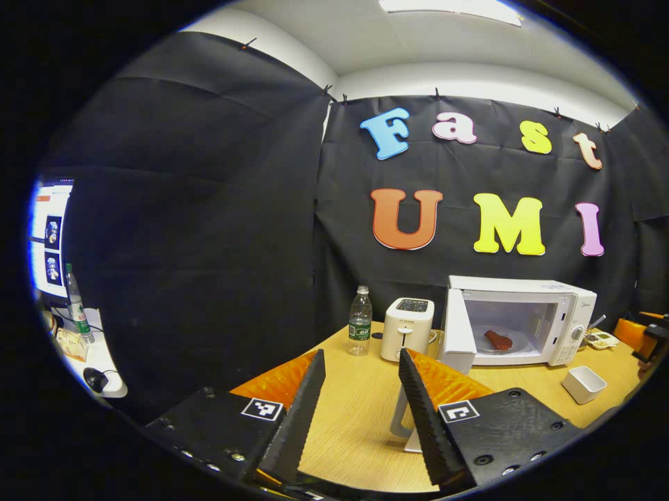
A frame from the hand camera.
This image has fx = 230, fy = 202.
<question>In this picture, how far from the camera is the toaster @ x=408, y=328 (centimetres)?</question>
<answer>About 47.1 cm from the camera.</answer>
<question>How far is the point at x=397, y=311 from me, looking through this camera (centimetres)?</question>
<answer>The camera is 50.7 cm from the point at x=397, y=311.</answer>
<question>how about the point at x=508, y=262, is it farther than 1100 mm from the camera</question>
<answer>No.</answer>
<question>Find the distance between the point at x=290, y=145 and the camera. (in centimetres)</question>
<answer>That's 84.2 cm.</answer>
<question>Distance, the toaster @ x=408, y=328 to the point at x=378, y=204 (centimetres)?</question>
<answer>Estimated: 62.7 cm.</answer>
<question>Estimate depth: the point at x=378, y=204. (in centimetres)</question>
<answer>Approximately 92.3 cm.</answer>
